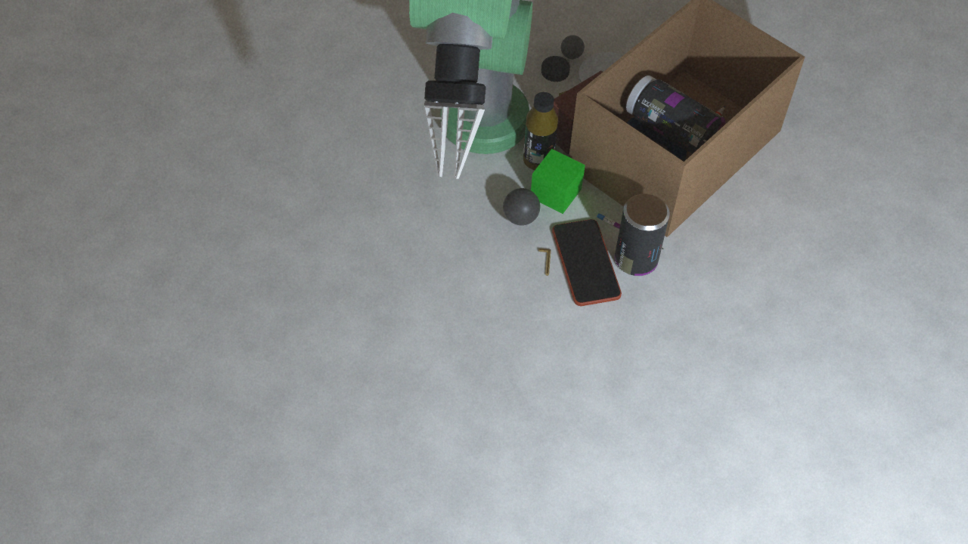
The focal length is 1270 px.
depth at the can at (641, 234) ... 1.80 meters
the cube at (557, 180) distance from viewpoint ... 1.91 meters
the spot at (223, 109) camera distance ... 2.05 meters
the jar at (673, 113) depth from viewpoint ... 1.92 meters
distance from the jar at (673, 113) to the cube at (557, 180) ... 0.20 meters
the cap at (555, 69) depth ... 2.11 meters
